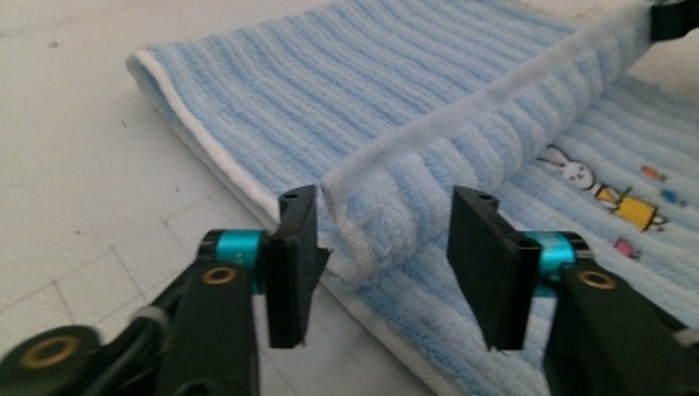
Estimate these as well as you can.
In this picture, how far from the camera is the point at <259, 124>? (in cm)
18.7 centimeters.
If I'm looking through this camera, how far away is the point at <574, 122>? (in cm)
21.2 centimeters.
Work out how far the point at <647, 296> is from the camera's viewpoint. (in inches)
5.5 inches.
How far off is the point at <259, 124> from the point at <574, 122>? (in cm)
18.3 centimeters.
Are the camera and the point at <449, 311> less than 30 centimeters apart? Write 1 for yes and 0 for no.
1
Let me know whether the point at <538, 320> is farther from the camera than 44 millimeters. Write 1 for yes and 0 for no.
1
